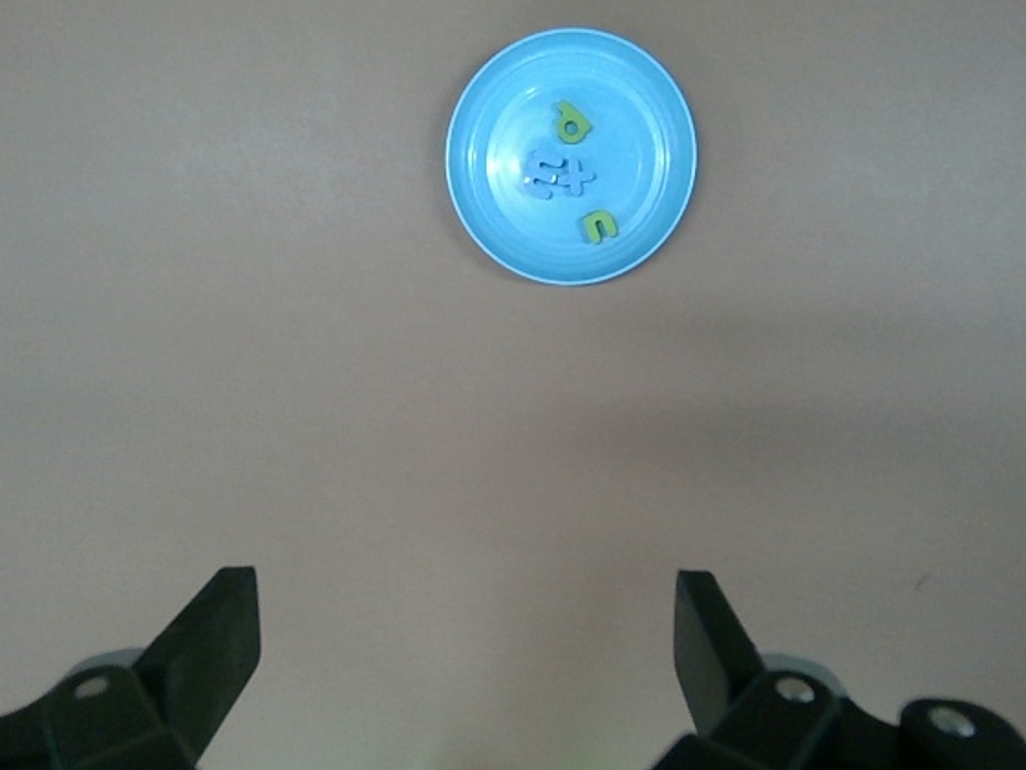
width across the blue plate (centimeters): 19.9
